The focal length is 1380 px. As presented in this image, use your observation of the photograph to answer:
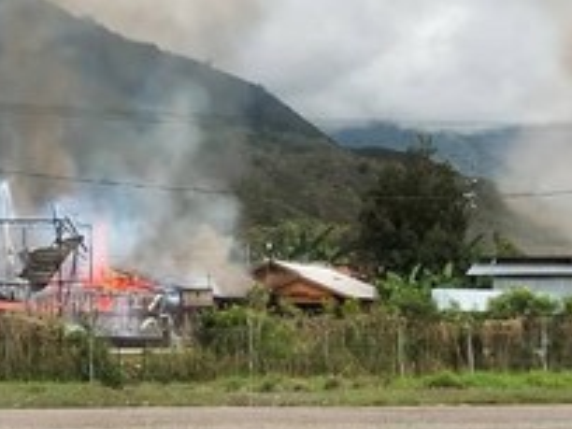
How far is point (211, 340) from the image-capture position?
114 ft

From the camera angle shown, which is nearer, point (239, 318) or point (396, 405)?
point (396, 405)

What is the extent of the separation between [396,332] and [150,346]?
257 inches

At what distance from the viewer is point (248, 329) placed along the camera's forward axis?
34.8 m

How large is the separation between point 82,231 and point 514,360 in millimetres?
38753

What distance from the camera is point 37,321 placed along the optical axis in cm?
3433

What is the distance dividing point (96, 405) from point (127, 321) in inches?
619

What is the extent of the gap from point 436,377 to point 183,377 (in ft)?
20.4

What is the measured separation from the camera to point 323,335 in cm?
3561

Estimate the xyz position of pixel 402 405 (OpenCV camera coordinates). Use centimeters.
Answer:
(235, 386, 2784)

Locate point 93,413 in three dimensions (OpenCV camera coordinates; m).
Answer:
(-3.51, 3.64, 25.08)

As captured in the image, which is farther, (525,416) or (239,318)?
(239,318)

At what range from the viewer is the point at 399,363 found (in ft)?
116

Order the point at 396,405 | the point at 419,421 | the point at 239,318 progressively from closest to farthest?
the point at 419,421
the point at 396,405
the point at 239,318

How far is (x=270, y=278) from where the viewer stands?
234ft

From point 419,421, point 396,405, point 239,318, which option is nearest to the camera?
point 419,421

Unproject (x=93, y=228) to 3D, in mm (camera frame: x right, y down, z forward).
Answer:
(-10793, 802, 77248)

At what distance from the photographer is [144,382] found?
32.9 m

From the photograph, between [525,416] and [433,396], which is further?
[433,396]

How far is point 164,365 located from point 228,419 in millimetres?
11126

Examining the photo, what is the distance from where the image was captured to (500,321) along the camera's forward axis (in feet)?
122

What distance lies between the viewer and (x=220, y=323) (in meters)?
34.8

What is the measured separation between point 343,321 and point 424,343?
7.23 feet
